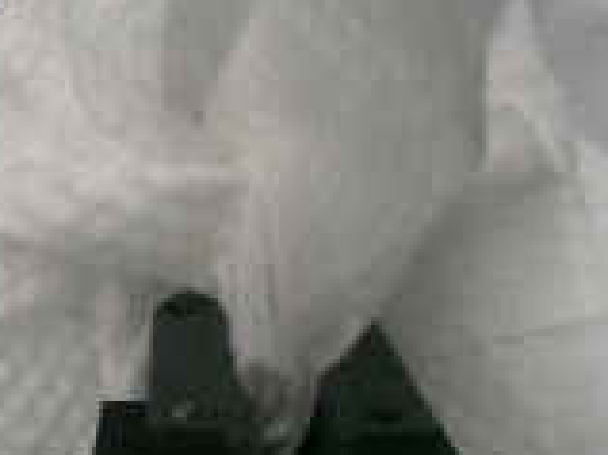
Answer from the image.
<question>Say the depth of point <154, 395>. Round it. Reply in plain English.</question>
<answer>Judging by eye, point <154, 395> is 8 centimeters from the camera.</answer>
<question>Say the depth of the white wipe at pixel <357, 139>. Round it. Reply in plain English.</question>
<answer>Judging by eye, the white wipe at pixel <357, 139> is 11 centimeters from the camera.</answer>
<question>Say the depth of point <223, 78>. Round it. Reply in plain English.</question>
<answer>Judging by eye, point <223, 78> is 11 centimeters from the camera.</answer>
